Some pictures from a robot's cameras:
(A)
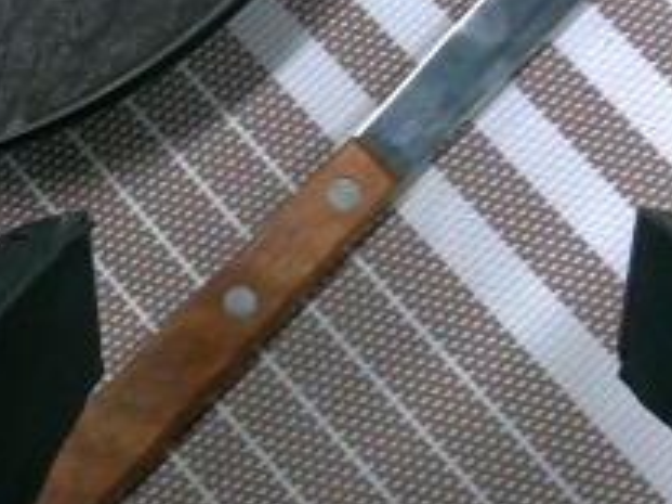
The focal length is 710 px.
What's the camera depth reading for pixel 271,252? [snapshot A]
Approximately 13.6 centimeters.

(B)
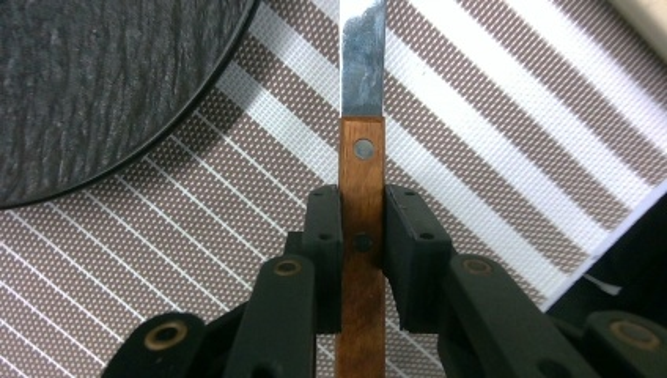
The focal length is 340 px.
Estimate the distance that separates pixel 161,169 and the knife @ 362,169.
Approximately 8.9 centimeters.

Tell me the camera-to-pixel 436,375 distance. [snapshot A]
Approximately 14.4 centimeters.

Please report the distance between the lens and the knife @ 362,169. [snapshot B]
Approximately 9.2 centimeters.

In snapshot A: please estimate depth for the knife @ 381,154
Approximately 13.9 centimeters.

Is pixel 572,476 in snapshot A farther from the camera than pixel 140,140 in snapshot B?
Yes.

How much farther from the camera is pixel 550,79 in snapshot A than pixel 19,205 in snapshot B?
3.1 centimeters.

